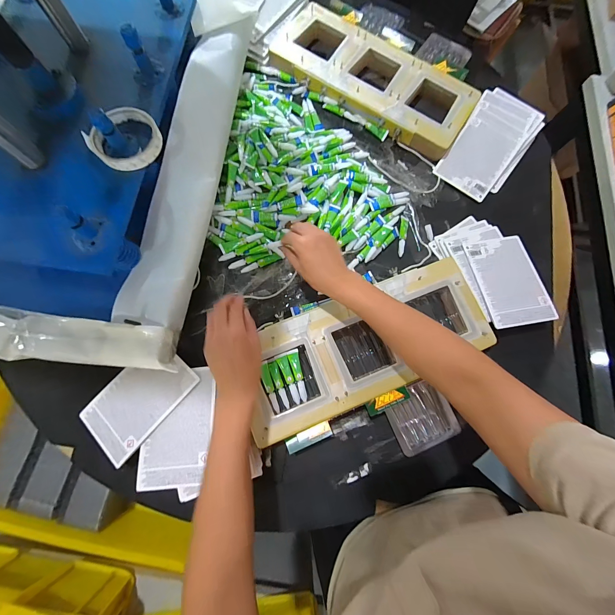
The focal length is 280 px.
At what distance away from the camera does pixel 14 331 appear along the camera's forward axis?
392 millimetres

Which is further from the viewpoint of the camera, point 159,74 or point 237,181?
point 237,181

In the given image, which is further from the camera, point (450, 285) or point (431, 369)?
point (450, 285)

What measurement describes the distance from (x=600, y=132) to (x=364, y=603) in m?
0.973

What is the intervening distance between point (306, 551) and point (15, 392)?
751 mm

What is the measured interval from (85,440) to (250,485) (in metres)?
0.295

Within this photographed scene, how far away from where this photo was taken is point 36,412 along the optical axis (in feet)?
1.472

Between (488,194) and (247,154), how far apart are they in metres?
0.486

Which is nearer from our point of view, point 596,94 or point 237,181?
point 237,181

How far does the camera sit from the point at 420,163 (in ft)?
1.883

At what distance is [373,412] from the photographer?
0.439 m

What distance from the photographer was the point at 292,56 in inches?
22.54

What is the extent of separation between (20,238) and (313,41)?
0.703 meters

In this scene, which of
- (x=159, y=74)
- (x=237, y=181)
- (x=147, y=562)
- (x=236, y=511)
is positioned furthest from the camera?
(x=147, y=562)

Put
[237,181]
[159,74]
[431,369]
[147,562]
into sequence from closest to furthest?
[431,369] → [159,74] → [237,181] → [147,562]

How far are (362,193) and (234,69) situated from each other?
0.327m

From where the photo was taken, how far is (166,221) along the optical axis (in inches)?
17.15

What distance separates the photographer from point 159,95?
41.8cm

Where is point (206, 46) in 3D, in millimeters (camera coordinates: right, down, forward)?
(-177, -455, 484)

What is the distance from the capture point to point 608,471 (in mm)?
199

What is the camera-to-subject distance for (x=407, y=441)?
0.448m

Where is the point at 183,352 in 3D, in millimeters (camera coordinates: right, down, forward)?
(-207, 76, 463)

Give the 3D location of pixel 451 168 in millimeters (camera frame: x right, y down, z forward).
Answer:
(295, -284, 566)
